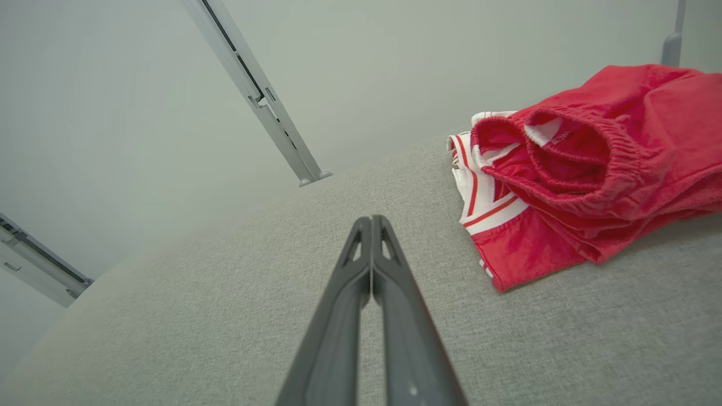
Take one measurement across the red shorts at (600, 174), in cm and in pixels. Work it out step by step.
Real size ≈ 11.4 cm
Edges: (569, 90), (626, 246)
Size in the image = sqrt((626 - 569)^2 + (246 - 90)^2) = 166 px
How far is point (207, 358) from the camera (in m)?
0.25
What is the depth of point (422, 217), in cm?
27.2
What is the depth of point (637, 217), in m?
0.15
